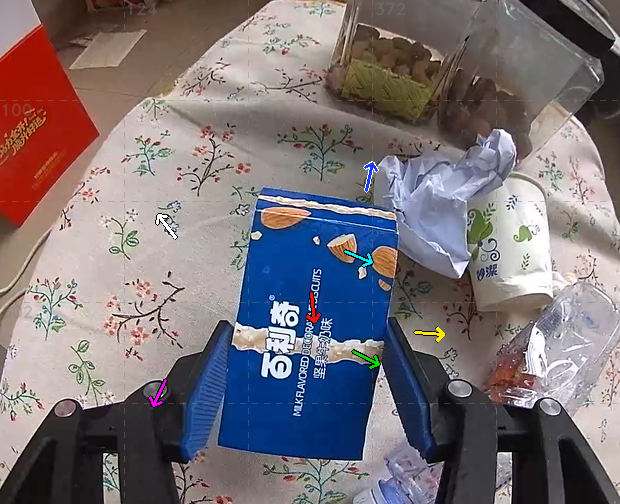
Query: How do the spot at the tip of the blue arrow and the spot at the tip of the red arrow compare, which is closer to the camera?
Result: The spot at the tip of the red arrow.
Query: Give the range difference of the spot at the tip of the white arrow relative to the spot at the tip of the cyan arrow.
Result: 7.8 centimeters.
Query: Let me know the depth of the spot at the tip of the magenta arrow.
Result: 6.7 centimeters.
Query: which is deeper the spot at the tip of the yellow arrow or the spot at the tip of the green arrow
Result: The spot at the tip of the yellow arrow.
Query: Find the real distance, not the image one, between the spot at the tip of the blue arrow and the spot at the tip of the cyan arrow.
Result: 12.5 centimeters.
